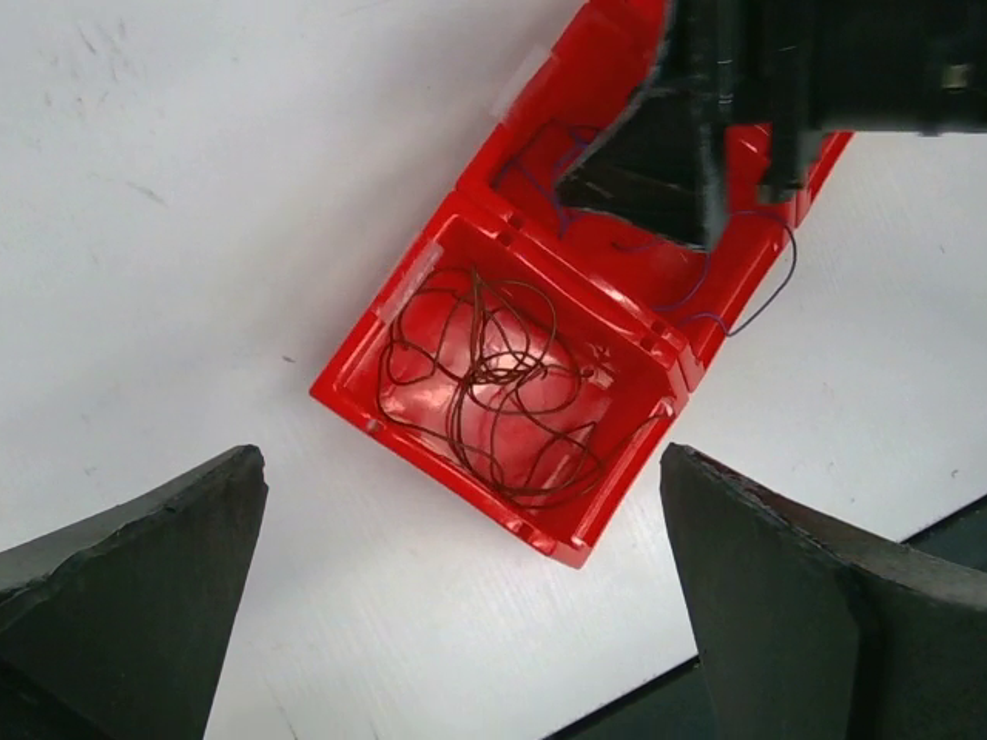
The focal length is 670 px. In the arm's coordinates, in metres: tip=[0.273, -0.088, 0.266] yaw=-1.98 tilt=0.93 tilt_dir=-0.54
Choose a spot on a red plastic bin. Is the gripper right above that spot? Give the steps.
Red plastic bin: pixel (580, 278)
Going straight down, the gripper lands at: (404, 425)
Gap right in the image ≈ 0.082 m
Gap up in the image ≈ 0.074 m
Image right, in the arm's axes = (cos(yaw), sin(yaw)) = (cos(-1.98), sin(-1.98)) = (-0.398, -0.917)
Image up, in the arm's axes = (-sin(yaw), cos(yaw)) = (0.917, -0.398)
Move = gap right * image right + gap up * image up = 0.082 * (-0.398, -0.917) + 0.074 * (0.917, -0.398) = (0.035, -0.105) m
Goal = tip + move = (0.273, -0.088) + (0.035, -0.105) = (0.308, -0.193) m
Length of the move = sqrt(0.035^2 + (-0.105)^2) = 0.111 m
Lined up (within 0.02 m)? 0.111 >= 0.02, so no
